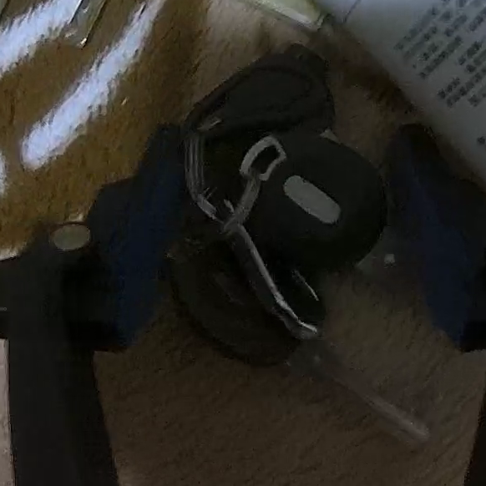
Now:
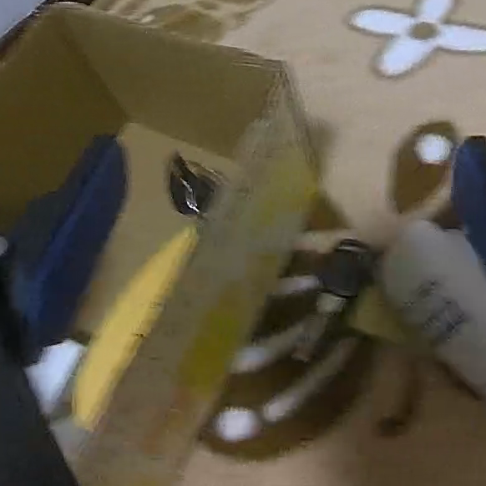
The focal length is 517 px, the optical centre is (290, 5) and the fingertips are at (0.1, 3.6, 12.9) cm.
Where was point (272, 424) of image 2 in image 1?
[33, 175]
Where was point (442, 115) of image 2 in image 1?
out of view
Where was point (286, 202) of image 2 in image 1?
out of view
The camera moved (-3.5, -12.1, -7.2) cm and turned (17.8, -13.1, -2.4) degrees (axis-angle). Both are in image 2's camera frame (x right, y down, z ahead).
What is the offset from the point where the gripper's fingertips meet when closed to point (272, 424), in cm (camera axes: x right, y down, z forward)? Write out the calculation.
In image 1: (33, 175)
Lens distortion: too large to triangulate
Depth by eye: about 18.1 cm
Right of the camera: about -0.8 cm
Down from the camera: about 19.4 cm
Offset = (right, down, depth) - fingertips = (-0.8, 19.4, 18.1) - (0.1, 3.6, 12.9) = (-0.9, 15.8, 5.2) cm
If I closed now, would that point be between the fingertips? no
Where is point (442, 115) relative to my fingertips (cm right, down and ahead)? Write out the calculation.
In image 1: out of view, so can't triangulate
Depth by eye: about 29.3 cm
Right of the camera: about 9.1 cm
Down from the camera: about 6.5 cm
Offset = (right, down, depth) - fingertips = (9.1, 6.5, 29.3) - (0.1, 3.6, 12.9) = (9.0, 2.9, 16.4) cm
If I closed now, would that point be between the fingertips? no
